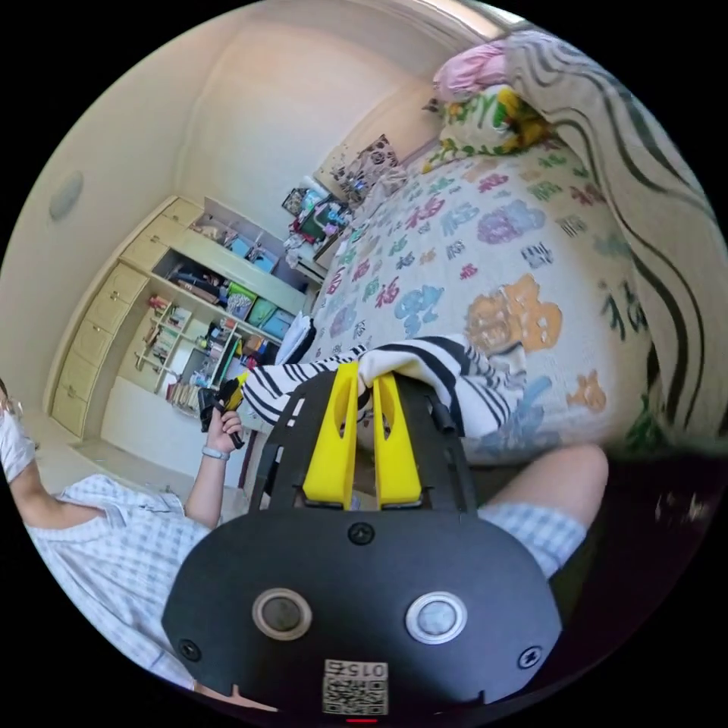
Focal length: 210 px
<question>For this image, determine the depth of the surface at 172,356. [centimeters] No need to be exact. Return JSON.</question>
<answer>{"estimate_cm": 236}</answer>
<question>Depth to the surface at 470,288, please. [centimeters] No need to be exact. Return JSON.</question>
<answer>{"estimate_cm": 40}</answer>
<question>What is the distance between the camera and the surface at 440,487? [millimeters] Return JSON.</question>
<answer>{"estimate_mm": 60}</answer>
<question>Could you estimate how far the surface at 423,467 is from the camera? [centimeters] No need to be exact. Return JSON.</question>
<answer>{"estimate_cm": 7}</answer>
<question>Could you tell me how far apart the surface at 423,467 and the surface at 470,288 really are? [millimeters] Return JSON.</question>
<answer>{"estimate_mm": 443}</answer>
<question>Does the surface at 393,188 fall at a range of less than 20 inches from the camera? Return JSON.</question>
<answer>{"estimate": false}</answer>
